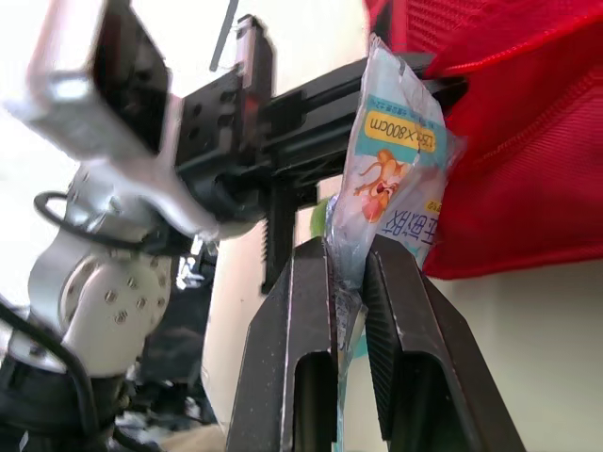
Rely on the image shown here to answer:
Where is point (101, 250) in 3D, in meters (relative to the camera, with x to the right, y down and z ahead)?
(-0.096, 0.013, 0.174)

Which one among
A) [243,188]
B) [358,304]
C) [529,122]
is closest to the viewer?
[358,304]

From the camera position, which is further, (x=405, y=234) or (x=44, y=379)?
(x=44, y=379)

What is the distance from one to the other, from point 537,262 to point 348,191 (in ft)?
0.22

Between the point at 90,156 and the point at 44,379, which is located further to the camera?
the point at 44,379

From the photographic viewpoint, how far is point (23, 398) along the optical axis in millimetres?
173

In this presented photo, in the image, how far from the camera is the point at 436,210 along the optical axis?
103 mm

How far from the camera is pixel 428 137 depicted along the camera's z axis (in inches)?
3.74

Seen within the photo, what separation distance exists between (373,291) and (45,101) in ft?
0.31

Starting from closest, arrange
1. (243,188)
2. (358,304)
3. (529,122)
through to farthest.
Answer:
(358,304) < (529,122) < (243,188)

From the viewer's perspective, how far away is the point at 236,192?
0.470 ft

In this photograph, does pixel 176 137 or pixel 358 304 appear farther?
pixel 176 137

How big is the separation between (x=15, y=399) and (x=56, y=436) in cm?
2.7

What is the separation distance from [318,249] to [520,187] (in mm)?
71

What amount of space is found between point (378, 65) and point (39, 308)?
0.587 feet

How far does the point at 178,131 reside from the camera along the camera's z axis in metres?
0.14

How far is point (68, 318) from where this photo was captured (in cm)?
16.7

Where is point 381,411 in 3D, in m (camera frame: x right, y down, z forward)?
(0.015, 0.035, 0.068)

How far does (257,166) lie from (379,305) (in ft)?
0.26

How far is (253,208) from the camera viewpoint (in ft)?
0.48

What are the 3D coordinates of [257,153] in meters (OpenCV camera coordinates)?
(-0.016, -0.024, 0.133)

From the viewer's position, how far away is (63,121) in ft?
0.33

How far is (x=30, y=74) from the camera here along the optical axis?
9.1 centimetres
